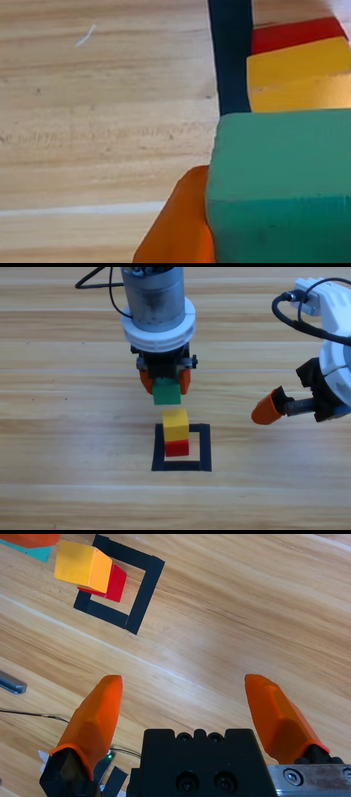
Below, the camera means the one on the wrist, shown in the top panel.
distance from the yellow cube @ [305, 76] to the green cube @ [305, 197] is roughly 82 millimetres
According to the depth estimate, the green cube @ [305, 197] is 107 millimetres from the camera.
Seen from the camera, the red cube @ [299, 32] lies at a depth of 233 millimetres.
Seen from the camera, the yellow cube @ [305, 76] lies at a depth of 180 millimetres.
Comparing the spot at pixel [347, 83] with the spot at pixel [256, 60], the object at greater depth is the spot at pixel [256, 60].
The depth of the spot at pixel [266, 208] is 109 millimetres.
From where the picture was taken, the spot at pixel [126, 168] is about 295 millimetres away.
